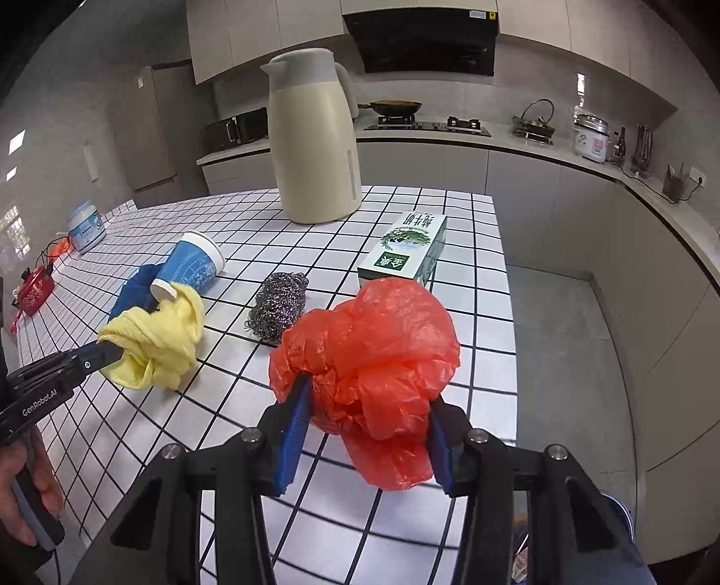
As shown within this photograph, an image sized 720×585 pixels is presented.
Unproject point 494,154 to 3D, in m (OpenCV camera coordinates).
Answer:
(0.698, -0.737, 1.212)

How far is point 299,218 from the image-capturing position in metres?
0.39

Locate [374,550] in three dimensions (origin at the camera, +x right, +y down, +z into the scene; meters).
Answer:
(0.008, 0.143, 0.105)

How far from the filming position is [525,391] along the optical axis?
986 millimetres

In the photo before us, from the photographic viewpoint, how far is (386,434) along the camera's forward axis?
8.6cm

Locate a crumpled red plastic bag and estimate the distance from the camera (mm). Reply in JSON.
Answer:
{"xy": [369, 347], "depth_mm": 95}

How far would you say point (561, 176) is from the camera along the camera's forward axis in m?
1.12

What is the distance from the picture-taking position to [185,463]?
57mm

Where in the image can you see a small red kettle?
(35, 290)

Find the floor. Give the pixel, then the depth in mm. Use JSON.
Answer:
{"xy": [555, 324], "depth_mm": 1226}

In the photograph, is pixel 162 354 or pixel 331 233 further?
pixel 331 233

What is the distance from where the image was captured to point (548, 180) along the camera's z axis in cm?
117.2

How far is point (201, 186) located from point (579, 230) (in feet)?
9.12

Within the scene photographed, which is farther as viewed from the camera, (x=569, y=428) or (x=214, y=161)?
(x=214, y=161)

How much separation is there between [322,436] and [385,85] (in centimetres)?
208.8

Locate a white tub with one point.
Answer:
[87,226]

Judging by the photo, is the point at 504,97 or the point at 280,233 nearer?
the point at 280,233

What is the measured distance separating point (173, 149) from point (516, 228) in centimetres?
248.3

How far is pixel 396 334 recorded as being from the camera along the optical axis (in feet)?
0.31

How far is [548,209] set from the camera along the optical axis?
1.28 metres

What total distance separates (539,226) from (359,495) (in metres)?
1.71
